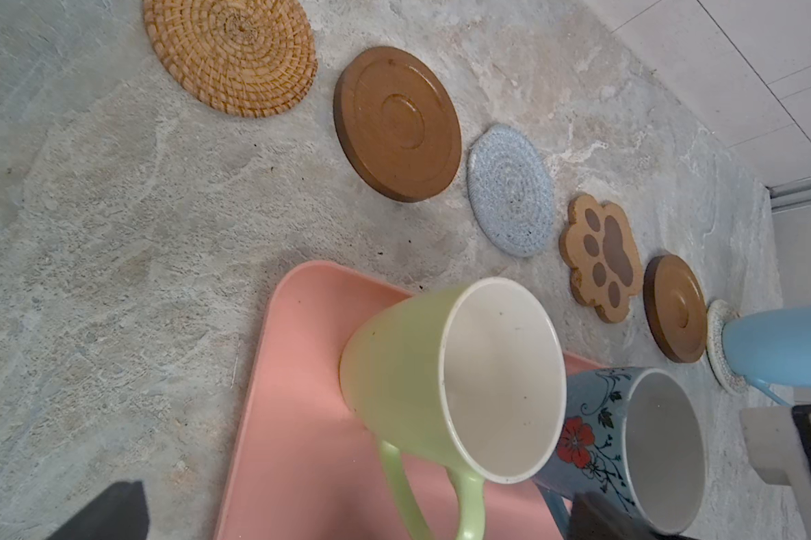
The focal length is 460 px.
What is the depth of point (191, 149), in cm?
25.9
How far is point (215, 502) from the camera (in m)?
0.230
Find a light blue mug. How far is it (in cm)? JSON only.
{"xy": [798, 345], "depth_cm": 50.4}
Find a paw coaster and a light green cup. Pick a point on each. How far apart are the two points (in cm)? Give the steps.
Paw coaster: at (597, 245), depth: about 44.6 cm
Light green cup: at (483, 425), depth: about 24.1 cm
Gap across the image: about 18.6 cm
Depth gap = 44.6 - 24.1 = 20.5 cm
Distance = sqrt(gap across the image^2 + depth gap^2) = sqrt(18.6^2 + 20.5^2) = 27.7 cm
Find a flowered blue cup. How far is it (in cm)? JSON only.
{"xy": [597, 462], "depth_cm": 25.9}
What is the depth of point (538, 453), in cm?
21.0
